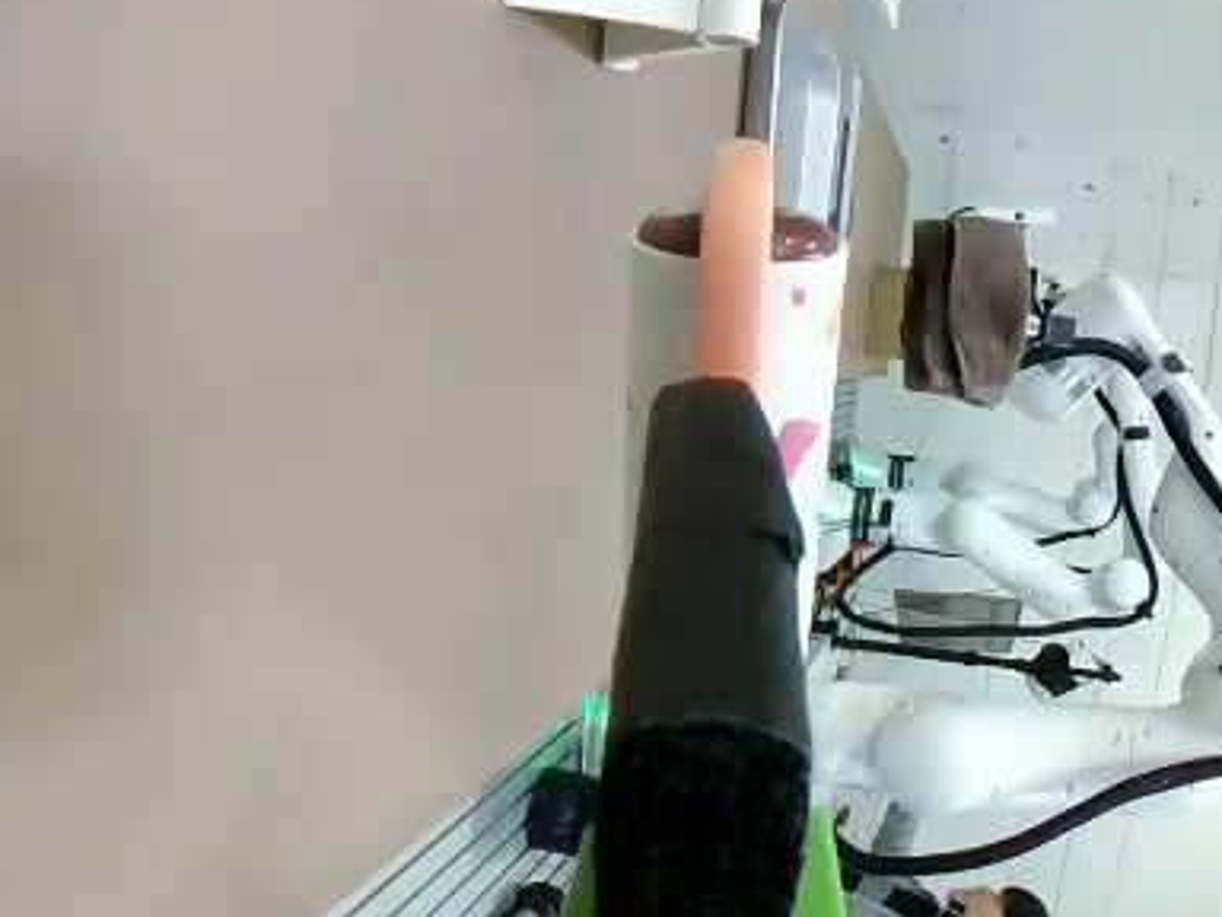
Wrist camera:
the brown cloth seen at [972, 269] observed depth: 89 centimeters.
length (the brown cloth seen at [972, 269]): 15 centimeters.
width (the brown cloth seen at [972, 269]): 10 centimeters.
